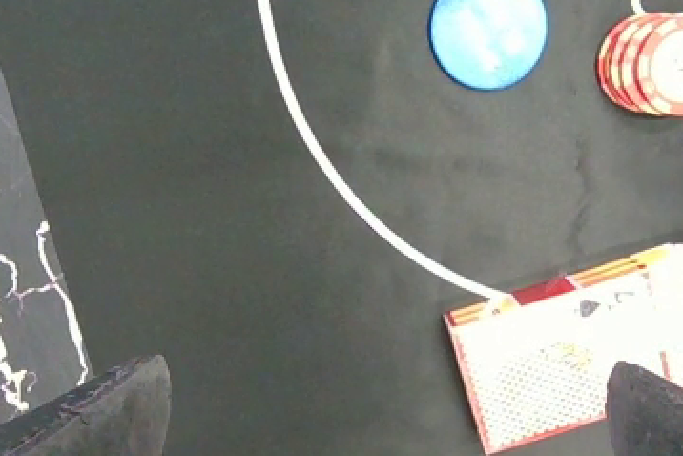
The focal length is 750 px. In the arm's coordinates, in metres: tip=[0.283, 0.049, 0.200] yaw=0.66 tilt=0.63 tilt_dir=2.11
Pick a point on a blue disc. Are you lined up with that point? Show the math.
Blue disc: at (489, 31)
Where the gripper would land if it went straight down: (353, 222)
Offset right in the image ≈ 0.056 m
Offset up in the image ≈ 0.080 m
Image right, in the arm's axes = (cos(yaw), sin(yaw)) = (cos(0.66), sin(0.66)) = (0.790, 0.613)
Image up, in the arm's axes = (-sin(yaw), cos(yaw)) = (-0.613, 0.790)
Move = offset right × image right + offset up × image up = 0.056 × (0.790, 0.613) + 0.080 × (-0.613, 0.790) = (-0.005, 0.098) m
Goal = tip + move = (0.283, 0.049) + (-0.005, 0.098) = (0.278, 0.147) m
Distance to move = √((-0.005)² + 0.098²) = 0.098 m
Lined up (within 0.02 m)? 0.098 ≥ 0.02, so no
